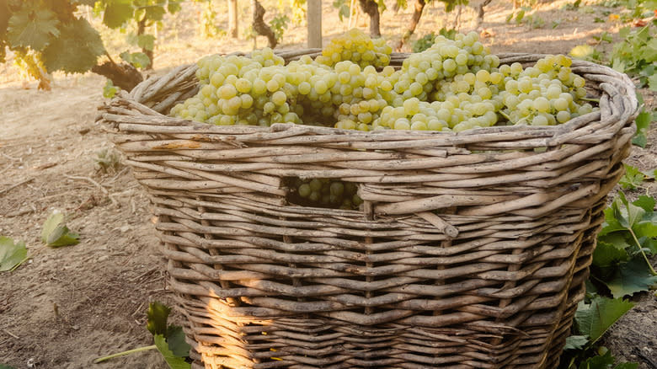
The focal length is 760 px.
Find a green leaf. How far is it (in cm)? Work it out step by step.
Position in the image: (74, 49)
Edge pixels: (45, 67), (98, 33)
Size in the image = sqrt((98 - 45)^2 + (67 - 33)^2) = 63 px
Real size: about 12.7 cm
Distance from the camera = focal length * real size / size in the image = 760 * 12.7 / 63 = 153.2 cm
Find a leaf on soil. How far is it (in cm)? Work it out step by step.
Position in the image: (600, 316)
Edge pixels: (577, 328), (627, 301)
Size in the image = sqrt((627 - 577)^2 + (328 - 301)^2) = 57 px
Real size: about 7.3 cm
Distance from the camera = focal length * real size / size in the image = 760 * 7.3 / 57 = 97.3 cm
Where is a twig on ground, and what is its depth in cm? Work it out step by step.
Position in the image: (88, 180)
Edge pixels: (64, 174), (109, 191)
Size in the image = sqrt((109 - 64)^2 + (191 - 174)^2) = 48 px
Real size: about 10.2 cm
Distance from the camera = focal length * real size / size in the image = 760 * 10.2 / 48 = 161.5 cm
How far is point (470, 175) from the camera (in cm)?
74.3
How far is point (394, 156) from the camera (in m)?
0.75
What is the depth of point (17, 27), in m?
1.49
